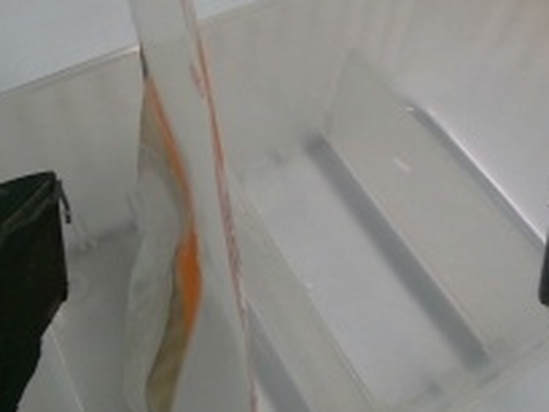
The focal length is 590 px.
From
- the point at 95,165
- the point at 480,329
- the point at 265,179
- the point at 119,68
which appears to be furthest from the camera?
the point at 265,179

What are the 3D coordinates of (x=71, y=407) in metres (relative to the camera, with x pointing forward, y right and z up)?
(0.221, -0.076, -0.076)

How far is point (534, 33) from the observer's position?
0.24 meters

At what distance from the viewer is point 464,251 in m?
0.24

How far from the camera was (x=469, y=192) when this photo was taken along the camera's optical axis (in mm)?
218

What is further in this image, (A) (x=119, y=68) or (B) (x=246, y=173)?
(B) (x=246, y=173)

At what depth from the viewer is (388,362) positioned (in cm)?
24.1

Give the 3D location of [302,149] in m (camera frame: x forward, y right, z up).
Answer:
(0.286, 0.014, 0.028)

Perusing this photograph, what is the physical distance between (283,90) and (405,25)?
6.4 cm

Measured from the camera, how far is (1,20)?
1.042 ft

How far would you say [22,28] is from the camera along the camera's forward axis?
31.6 cm

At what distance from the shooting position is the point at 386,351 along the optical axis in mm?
242

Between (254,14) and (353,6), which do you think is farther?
(353,6)

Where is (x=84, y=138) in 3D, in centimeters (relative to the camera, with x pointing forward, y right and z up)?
(20.9, -6.9, 2.5)

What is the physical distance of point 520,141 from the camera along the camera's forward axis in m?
0.27

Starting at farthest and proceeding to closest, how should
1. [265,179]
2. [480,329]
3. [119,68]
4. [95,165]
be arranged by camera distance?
[265,179], [480,329], [95,165], [119,68]

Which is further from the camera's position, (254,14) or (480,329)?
(480,329)

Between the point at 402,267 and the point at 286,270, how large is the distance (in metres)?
0.05

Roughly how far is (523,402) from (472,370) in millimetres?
22

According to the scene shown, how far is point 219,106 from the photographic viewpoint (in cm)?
23.6

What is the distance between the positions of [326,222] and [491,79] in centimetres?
9.8

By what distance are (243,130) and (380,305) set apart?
3.76 inches

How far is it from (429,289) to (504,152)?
76 millimetres
